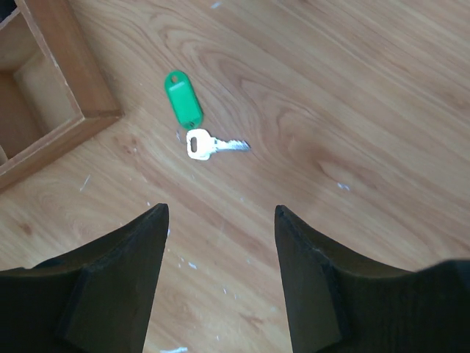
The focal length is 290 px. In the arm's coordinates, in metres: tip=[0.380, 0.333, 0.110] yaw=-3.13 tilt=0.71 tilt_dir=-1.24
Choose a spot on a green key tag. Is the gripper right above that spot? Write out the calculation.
Green key tag: pixel (178, 87)
Going straight down, the gripper lands at: (253, 178)
Offset right in the image ~ -0.060 m
Offset up in the image ~ 0.072 m
Image right, in the arm's axes = (cos(yaw), sin(yaw)) = (cos(-3.13), sin(-3.13)) = (-1.000, -0.012)
Image up, in the arm's axes = (-sin(yaw), cos(yaw)) = (0.012, -1.000)
Move = offset right * image right + offset up * image up = -0.060 * (-1.000, -0.012) + 0.072 * (0.012, -1.000) = (0.061, -0.071) m
Target = tip + move = (0.380, 0.333) + (0.061, -0.071) = (0.441, 0.262) m
Distance to move = sqrt(0.061**2 + (-0.071)**2) = 0.094 m
Lined up (within 0.02 m)? 0.094 >= 0.02, so no
